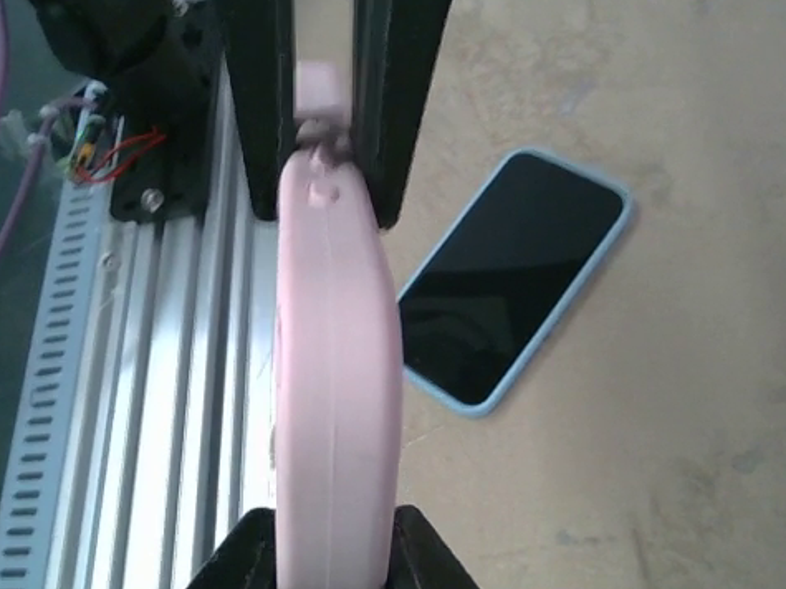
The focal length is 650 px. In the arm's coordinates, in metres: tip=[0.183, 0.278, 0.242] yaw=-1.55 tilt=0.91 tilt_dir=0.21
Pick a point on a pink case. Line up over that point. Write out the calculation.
Pink case: pixel (338, 346)
Where the gripper would land: (334, 544)
Gap right in the picture: about 0.009 m
Gap up in the picture: about 0.016 m
Picture right, in the arm's axes = (cos(yaw), sin(yaw)) = (cos(-1.55), sin(-1.55)) = (0.021, -1.000)
Picture up, in the arm's axes = (-sin(yaw), cos(yaw)) = (1.000, 0.021)
Move = gap right * picture right + gap up * picture up = 0.009 * (0.021, -1.000) + 0.016 * (1.000, 0.021) = (0.016, -0.009) m
Target = tip + move = (0.183, 0.278) + (0.016, -0.009) = (0.199, 0.269) m
Length of the move = sqrt(0.016^2 + (-0.009)^2) = 0.018 m
Lined up already (within 0.02 m)? 0.018 < 0.02, so yes
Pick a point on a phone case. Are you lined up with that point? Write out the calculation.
Phone case: pixel (548, 156)
Where the gripper would land: (334, 544)
Gap right in the picture: about 0.071 m
Gap up in the picture: about 0.227 m
Picture right, in the arm's axes = (cos(yaw), sin(yaw)) = (cos(-1.55), sin(-1.55)) = (0.021, -1.000)
Picture up, in the arm's axes = (-sin(yaw), cos(yaw)) = (1.000, 0.021)
Move = gap right * picture right + gap up * picture up = 0.071 * (0.021, -1.000) + 0.227 * (1.000, 0.021) = (0.228, -0.066) m
Target = tip + move = (0.183, 0.278) + (0.228, -0.066) = (0.411, 0.212) m
Length of the move = sqrt(0.228^2 + (-0.066)^2) = 0.237 m
Lined up (within 0.02 m)? 0.237 >= 0.02, so no
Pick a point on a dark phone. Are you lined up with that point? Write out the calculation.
Dark phone: pixel (500, 280)
Where the gripper would land: (334, 544)
Gap right in the picture: about 0.037 m
Gap up in the picture: about 0.153 m
Picture right, in the arm's axes = (cos(yaw), sin(yaw)) = (cos(-1.55), sin(-1.55)) = (0.021, -1.000)
Picture up, in the arm's axes = (-sin(yaw), cos(yaw)) = (1.000, 0.021)
Move = gap right * picture right + gap up * picture up = 0.037 * (0.021, -1.000) + 0.153 * (1.000, 0.021) = (0.154, -0.034) m
Target = tip + move = (0.183, 0.278) + (0.154, -0.034) = (0.337, 0.244) m
Length of the move = sqrt(0.154^2 + (-0.034)^2) = 0.158 m
Lined up (within 0.02 m)? 0.158 >= 0.02, so no
